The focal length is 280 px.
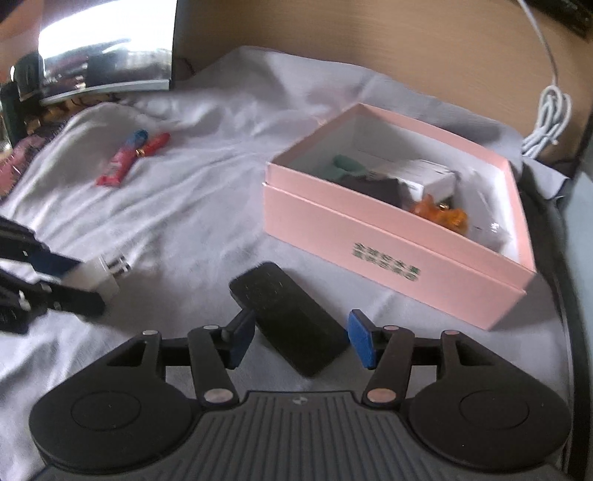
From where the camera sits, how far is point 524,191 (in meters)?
0.252

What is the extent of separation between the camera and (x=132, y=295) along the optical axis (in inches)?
6.82

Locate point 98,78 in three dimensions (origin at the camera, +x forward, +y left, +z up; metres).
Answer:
(0.357, 0.407, 0.346)

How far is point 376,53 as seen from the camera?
299 mm

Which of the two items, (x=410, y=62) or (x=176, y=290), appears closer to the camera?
(x=176, y=290)

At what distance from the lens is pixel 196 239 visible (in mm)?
219

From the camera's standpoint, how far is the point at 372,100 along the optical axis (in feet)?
0.942

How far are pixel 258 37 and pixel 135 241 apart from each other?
37.3 cm

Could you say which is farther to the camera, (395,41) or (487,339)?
(395,41)

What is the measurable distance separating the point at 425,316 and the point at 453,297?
2.4cm

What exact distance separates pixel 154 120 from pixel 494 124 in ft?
1.594

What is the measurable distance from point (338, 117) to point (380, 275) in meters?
0.172

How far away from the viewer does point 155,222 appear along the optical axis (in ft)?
0.755

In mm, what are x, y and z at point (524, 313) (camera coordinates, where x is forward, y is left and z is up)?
(176, -193, -55)

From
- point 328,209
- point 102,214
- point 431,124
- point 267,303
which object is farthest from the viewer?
point 431,124

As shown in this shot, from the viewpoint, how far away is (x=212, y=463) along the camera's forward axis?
0.036m

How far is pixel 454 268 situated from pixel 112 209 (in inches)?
12.33

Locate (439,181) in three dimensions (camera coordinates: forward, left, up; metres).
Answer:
(0.229, -0.130, 0.064)

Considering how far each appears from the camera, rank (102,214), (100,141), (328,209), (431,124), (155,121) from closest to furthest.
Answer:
(328,209)
(102,214)
(431,124)
(100,141)
(155,121)

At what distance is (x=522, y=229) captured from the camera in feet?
0.530

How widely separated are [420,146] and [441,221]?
0.504 feet

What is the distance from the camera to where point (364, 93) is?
285 mm
